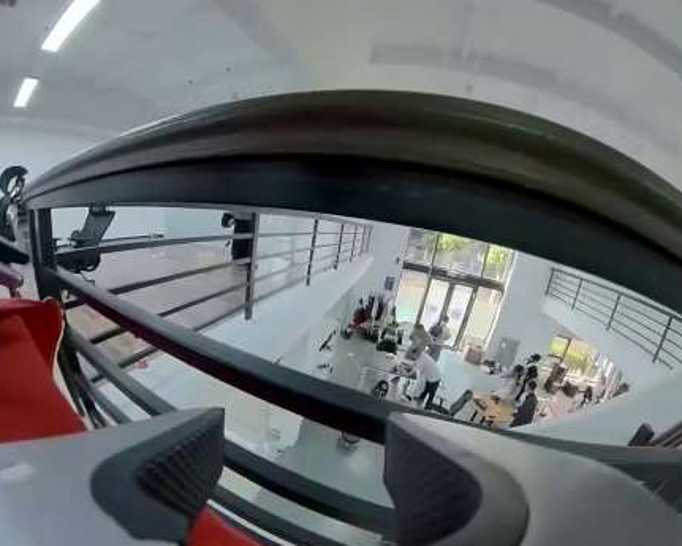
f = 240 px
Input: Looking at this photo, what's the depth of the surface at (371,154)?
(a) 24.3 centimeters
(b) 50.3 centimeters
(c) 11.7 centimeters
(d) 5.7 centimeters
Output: c
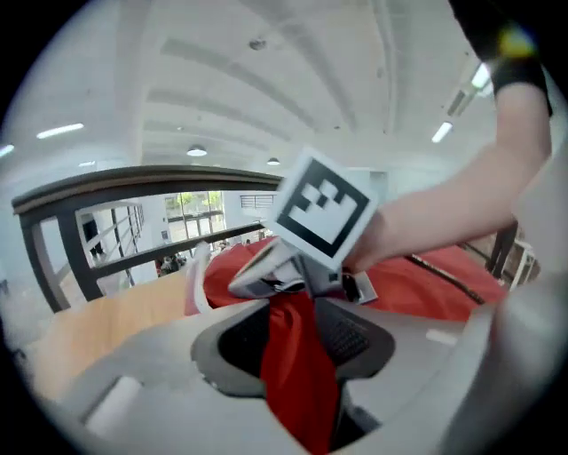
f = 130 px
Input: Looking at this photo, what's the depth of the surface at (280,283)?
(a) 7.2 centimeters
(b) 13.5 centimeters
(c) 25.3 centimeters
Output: b
